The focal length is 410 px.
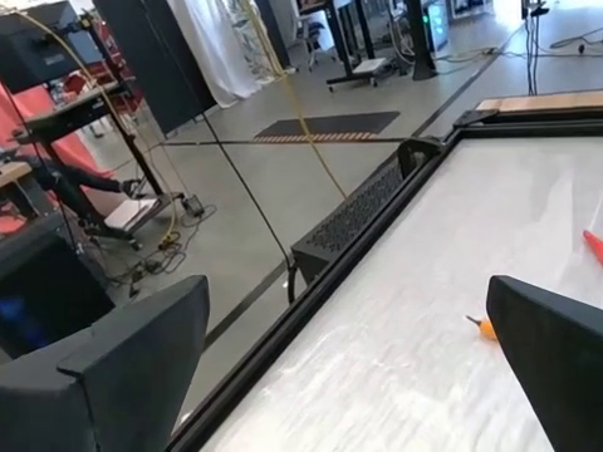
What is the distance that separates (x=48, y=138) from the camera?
251.0 centimetres

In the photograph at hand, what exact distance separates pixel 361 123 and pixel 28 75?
2.264m

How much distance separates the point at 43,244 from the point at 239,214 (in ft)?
3.683

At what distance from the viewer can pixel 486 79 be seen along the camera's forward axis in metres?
3.225

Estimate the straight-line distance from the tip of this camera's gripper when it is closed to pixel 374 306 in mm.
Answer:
332

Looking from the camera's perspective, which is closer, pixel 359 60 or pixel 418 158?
pixel 418 158

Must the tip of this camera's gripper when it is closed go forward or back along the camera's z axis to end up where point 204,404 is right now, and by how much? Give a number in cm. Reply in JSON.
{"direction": "forward", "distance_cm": 26.5}

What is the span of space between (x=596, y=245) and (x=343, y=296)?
0.258 m

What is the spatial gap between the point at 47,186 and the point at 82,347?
2852 mm

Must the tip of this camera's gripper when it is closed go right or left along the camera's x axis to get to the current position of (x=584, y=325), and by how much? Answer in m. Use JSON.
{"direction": "right", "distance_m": 0.039}

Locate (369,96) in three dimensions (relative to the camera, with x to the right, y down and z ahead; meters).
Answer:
(0.656, -1.237, 3.870)

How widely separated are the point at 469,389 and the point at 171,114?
5226 mm

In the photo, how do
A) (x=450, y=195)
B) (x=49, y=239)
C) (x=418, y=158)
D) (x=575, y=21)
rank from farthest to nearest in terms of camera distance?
(x=575, y=21), (x=49, y=239), (x=418, y=158), (x=450, y=195)

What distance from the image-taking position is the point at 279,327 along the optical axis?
431 millimetres

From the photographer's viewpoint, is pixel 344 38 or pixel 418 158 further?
pixel 344 38

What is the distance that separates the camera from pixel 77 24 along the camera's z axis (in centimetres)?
243.0

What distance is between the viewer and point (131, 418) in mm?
70

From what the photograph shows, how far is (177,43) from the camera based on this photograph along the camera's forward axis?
502.2cm

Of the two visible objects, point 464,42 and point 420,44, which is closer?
point 420,44

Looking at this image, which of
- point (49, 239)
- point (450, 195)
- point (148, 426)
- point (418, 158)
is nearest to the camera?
point (148, 426)

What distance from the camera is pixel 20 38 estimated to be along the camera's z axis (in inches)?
87.45

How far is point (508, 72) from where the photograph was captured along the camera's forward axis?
319.5cm

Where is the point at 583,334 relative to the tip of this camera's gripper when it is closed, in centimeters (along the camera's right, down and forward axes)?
(3.9, 0.0, -3.6)

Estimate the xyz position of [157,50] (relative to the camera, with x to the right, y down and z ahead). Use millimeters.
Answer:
(-1671, -2041, 4797)

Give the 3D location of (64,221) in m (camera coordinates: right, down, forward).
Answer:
(-1.286, -0.023, 2.245)

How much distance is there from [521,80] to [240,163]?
91.04 inches

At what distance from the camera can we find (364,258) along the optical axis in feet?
1.648
